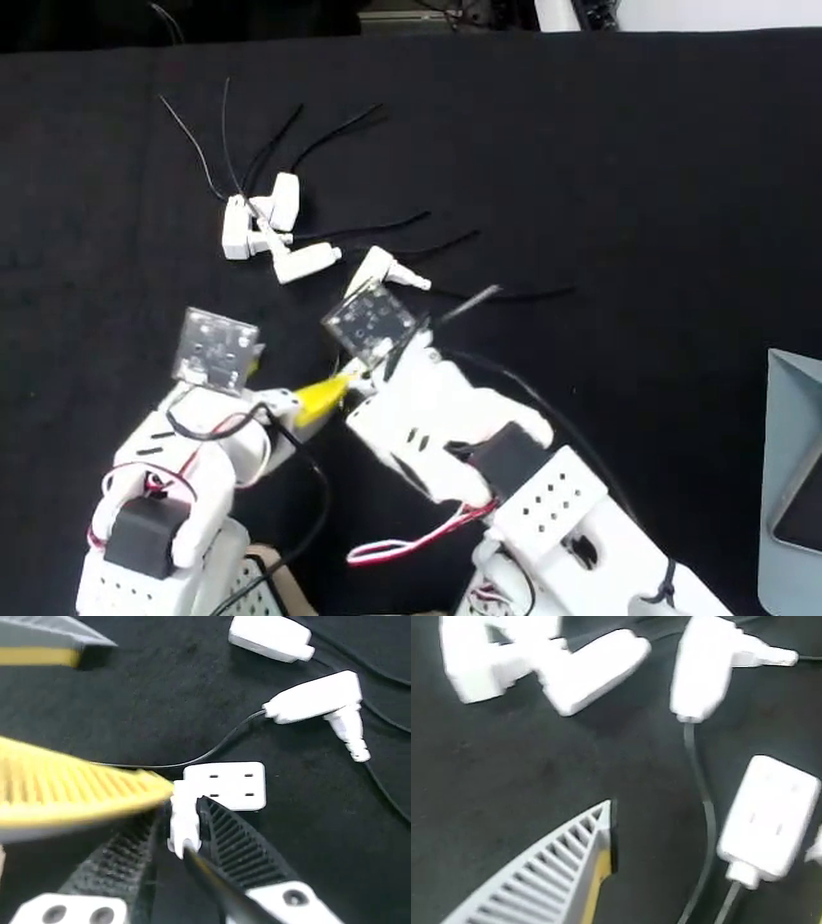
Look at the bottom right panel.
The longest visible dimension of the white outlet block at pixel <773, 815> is 56 mm.
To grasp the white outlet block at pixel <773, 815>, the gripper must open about 32 mm.
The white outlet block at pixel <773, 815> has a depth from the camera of 198 mm.
